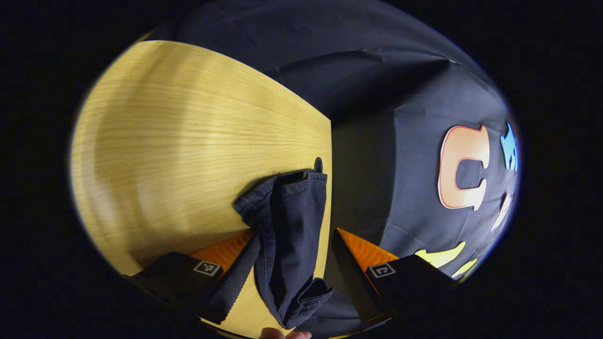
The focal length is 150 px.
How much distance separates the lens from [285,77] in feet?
1.250

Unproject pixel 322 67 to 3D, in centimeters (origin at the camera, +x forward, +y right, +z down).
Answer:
(32.9, 6.4, -33.9)

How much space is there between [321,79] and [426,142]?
0.347 meters

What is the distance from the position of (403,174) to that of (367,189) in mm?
107

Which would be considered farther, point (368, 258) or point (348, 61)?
point (348, 61)

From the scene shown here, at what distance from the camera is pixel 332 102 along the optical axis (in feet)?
1.260

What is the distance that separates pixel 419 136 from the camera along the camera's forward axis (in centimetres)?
28.0

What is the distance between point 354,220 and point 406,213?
0.509 ft

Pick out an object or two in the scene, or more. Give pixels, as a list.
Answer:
- cuffs (287, 226)

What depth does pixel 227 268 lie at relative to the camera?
6.8 cm

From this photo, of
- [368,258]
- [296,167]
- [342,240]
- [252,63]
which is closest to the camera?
[368,258]

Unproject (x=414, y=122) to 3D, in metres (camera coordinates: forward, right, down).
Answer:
(0.277, 0.285, -0.142)

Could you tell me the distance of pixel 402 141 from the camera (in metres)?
0.303

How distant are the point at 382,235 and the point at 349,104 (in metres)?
0.432

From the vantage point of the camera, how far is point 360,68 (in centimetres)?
29.7

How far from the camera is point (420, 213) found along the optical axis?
1.008 feet

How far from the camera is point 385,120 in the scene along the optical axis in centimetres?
31.6

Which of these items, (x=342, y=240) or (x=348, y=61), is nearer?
(x=342, y=240)
